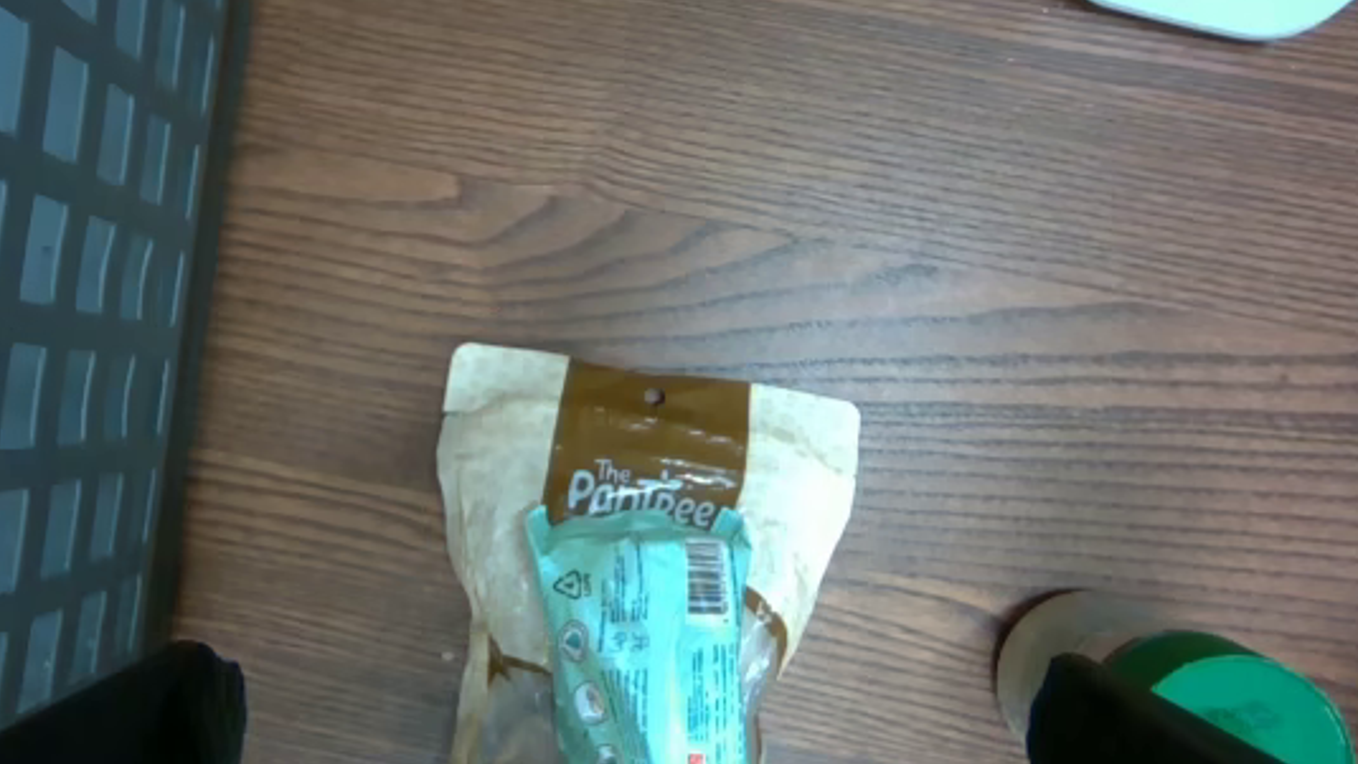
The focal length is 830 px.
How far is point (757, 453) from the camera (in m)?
0.298
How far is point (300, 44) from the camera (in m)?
0.320
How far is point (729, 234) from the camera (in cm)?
31.6
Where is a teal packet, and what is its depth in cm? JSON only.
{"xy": [643, 577], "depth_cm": 26.6}
